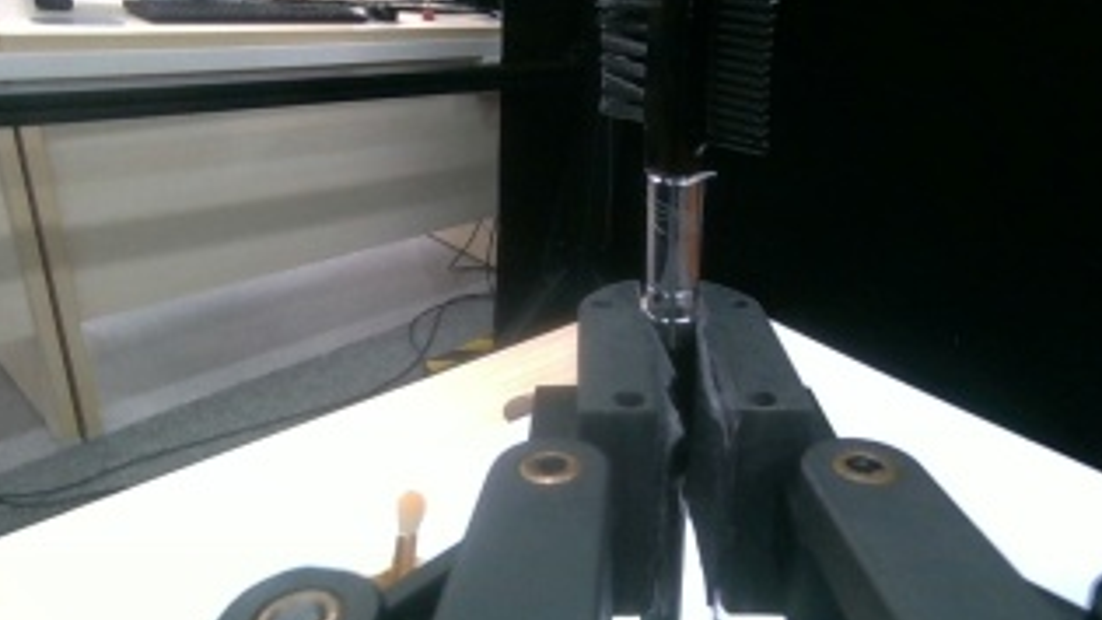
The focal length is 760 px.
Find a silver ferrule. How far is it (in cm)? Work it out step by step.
Location: (676, 190)
Opposite edges: (673, 324), (680, 177)
Span in the image = √((680 - 673)² + (324 - 177)²) = 147 px
Real span ≈ 1.9 cm
Depth = focal length × real span / span in the image = 760 × 1.9 / 147 = 9.8 cm
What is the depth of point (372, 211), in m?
1.693
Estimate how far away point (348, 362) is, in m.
1.770
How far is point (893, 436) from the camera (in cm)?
54.2
